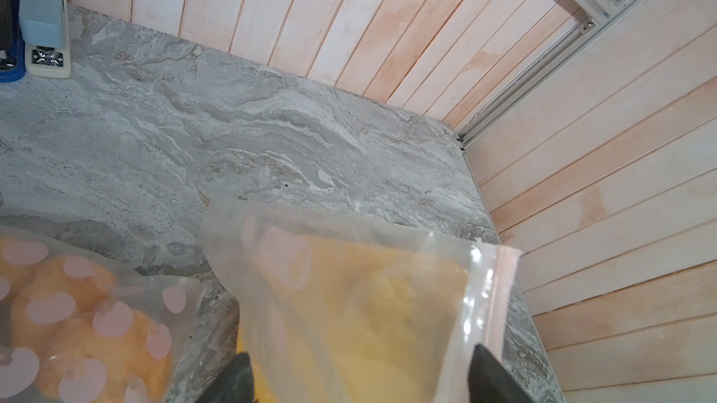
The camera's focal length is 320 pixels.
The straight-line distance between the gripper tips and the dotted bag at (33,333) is 250 mm.
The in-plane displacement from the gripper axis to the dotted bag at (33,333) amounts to 217 mm left and 93 mm down.
